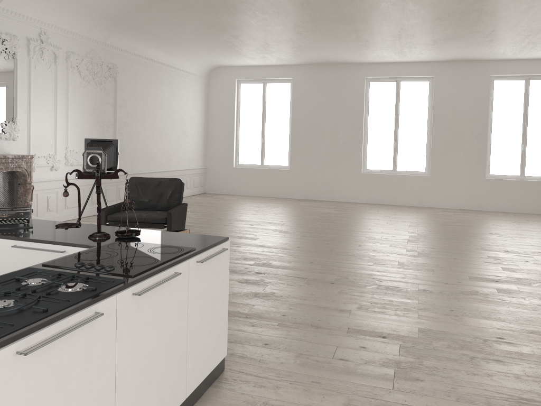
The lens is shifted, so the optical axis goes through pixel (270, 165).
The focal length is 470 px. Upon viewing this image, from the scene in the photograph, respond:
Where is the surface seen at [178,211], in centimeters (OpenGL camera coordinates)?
(-129, -64, -652)

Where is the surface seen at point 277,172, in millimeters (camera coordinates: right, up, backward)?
(192, -203, -13599)

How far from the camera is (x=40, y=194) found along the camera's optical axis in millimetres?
7988

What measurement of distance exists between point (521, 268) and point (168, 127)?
8.67 meters

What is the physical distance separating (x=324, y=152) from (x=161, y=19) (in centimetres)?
609

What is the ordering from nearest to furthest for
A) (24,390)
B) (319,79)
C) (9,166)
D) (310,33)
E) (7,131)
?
(24,390), (9,166), (7,131), (310,33), (319,79)

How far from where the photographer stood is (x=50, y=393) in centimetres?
157

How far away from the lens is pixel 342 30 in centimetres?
925

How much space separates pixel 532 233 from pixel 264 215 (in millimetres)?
5187

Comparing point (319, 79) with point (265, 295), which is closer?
point (265, 295)

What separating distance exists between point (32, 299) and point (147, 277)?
0.51 metres

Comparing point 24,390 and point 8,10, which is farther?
point 8,10

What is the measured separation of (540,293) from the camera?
4.99 metres

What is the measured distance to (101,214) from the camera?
6.21 meters

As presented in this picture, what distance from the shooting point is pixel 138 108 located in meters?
10.7

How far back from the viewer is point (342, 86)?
1296cm

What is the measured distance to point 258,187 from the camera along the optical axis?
1378cm

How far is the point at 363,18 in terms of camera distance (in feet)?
27.4

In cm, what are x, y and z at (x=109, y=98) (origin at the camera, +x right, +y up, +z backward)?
(-333, 140, -967)

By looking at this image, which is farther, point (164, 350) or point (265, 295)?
point (265, 295)

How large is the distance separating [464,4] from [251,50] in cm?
539

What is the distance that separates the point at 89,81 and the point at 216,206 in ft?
13.4

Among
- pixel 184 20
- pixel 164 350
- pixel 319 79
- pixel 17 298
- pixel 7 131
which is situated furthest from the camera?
pixel 319 79
